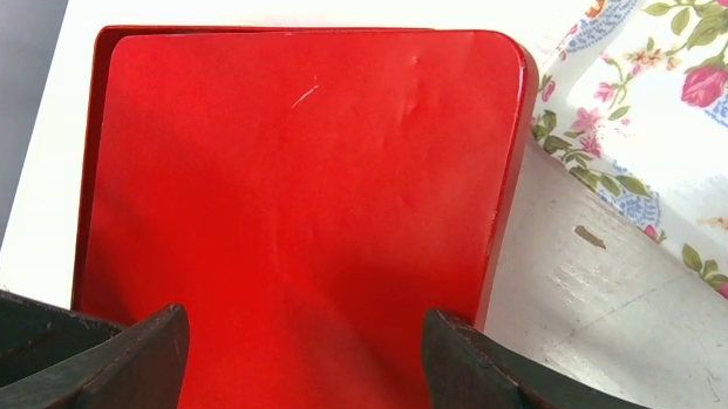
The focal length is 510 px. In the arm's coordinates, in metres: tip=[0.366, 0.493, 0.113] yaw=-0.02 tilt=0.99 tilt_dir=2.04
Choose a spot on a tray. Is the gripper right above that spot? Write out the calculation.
Tray: at (674, 118)
Where the gripper would land: (346, 306)
Error right in the picture ≈ 0.088 m
Error up in the picture ≈ 0.064 m
Picture right, in the arm's axes = (cos(yaw), sin(yaw)) = (cos(-0.02), sin(-0.02)) = (1.000, -0.020)
Picture up, in the arm's axes = (-sin(yaw), cos(yaw)) = (0.020, 1.000)
Move = error right * picture right + error up * picture up = 0.088 * (1.000, -0.020) + 0.064 * (0.020, 1.000) = (0.089, 0.062) m
Goal = tip + move = (0.366, 0.493) + (0.089, 0.062) = (0.455, 0.555) m
Distance to move = sqrt(0.089^2 + 0.062^2) = 0.108 m
Lined up (within 0.02 m)? 0.108 >= 0.02, so no
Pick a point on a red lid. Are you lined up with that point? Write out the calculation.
Red lid: at (305, 151)
Where the gripper would land: (346, 306)
Error right in the picture ≈ -0.015 m
Error up in the picture ≈ 0.052 m
Picture right, in the arm's axes = (cos(yaw), sin(yaw)) = (cos(-0.02), sin(-0.02)) = (1.000, -0.020)
Picture up, in the arm's axes = (-sin(yaw), cos(yaw)) = (0.020, 1.000)
Move = error right * picture right + error up * picture up = -0.015 * (1.000, -0.020) + 0.052 * (0.020, 1.000) = (-0.014, 0.052) m
Goal = tip + move = (0.366, 0.493) + (-0.014, 0.052) = (0.352, 0.545) m
Distance to move = sqrt((-0.014)^2 + 0.052^2) = 0.054 m
Lined up (within 0.02 m)? 0.054 >= 0.02, so no
